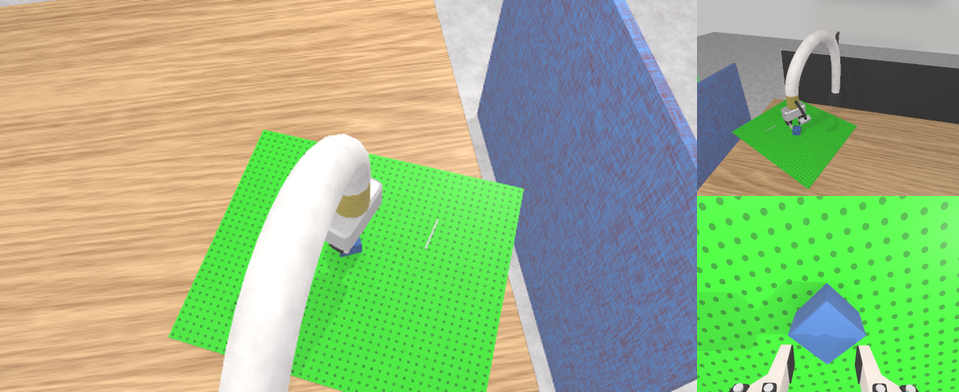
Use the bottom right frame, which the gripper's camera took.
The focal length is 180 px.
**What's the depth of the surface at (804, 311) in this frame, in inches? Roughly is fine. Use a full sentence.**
The camera sees the surface at (804, 311) at a depth of 5 in.

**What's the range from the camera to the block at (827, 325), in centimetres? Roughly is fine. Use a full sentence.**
The block at (827, 325) lies at roughly 12 cm from the camera.

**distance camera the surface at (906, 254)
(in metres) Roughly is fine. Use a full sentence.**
The range from the camera to the surface at (906, 254) is 0.14 m.

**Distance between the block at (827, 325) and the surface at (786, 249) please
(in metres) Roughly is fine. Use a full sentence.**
A straight line from the block at (827, 325) to the surface at (786, 249) would be 0.07 m long.

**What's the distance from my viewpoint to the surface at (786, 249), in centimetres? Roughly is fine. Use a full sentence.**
Relative to the camera, the surface at (786, 249) sits at a depth of 13 cm.

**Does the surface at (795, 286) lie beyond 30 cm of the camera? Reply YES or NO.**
NO

